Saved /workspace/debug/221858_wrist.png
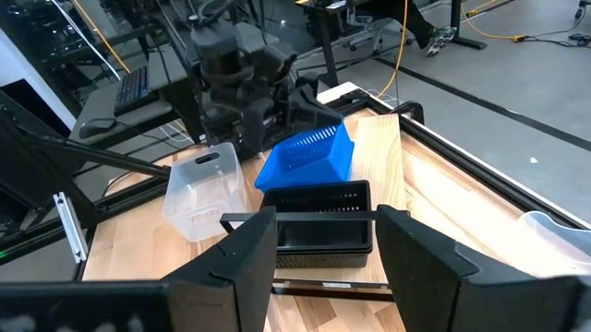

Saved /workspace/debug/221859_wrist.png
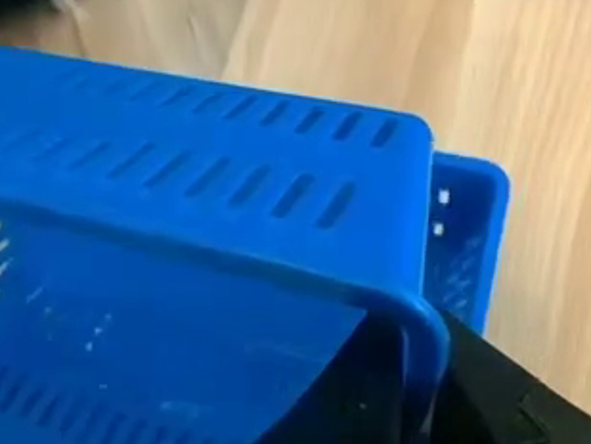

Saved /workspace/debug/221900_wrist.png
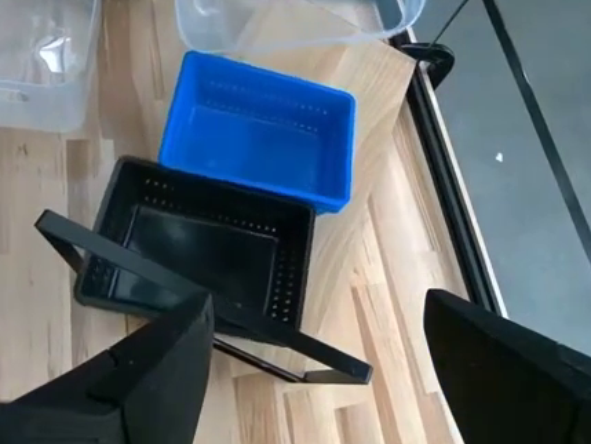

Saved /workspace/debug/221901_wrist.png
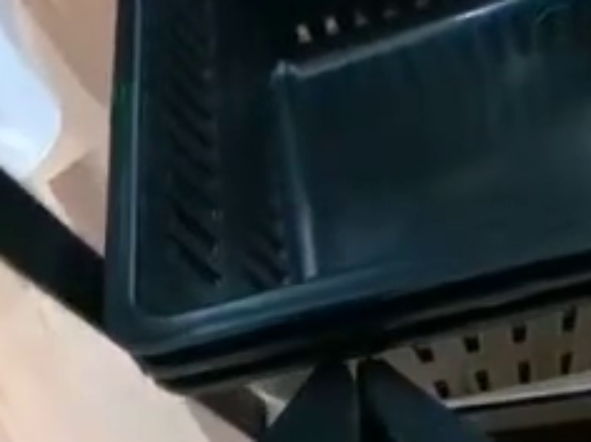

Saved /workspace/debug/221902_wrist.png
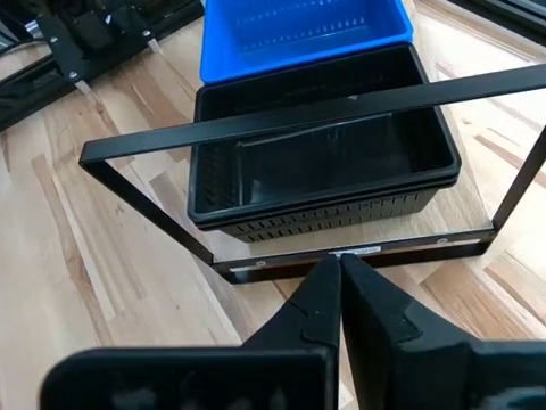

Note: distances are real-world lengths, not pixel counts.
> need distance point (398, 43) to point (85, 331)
0.34 meters
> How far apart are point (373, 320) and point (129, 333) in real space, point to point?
0.29 meters
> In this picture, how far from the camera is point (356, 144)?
0.29 meters
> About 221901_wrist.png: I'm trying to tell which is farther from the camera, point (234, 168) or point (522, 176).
point (522, 176)
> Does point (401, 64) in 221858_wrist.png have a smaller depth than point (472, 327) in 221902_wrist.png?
no
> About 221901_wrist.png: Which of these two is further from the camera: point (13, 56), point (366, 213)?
point (13, 56)
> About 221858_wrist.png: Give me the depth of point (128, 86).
1.21 meters
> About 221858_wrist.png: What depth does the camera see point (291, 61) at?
0.41 meters
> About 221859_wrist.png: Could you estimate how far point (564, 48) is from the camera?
0.28 meters
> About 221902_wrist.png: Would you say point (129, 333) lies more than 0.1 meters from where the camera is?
yes
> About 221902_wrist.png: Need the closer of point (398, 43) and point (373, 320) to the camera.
point (373, 320)
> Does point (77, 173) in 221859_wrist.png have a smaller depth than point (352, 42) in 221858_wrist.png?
yes
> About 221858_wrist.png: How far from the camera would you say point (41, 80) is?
2.97 meters
